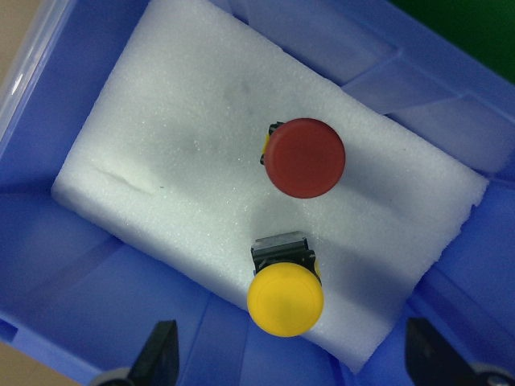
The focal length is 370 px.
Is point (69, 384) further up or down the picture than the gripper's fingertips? down
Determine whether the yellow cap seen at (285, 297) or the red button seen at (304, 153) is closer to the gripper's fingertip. the yellow cap
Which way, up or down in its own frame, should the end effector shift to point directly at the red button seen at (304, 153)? up
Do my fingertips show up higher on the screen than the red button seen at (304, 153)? no
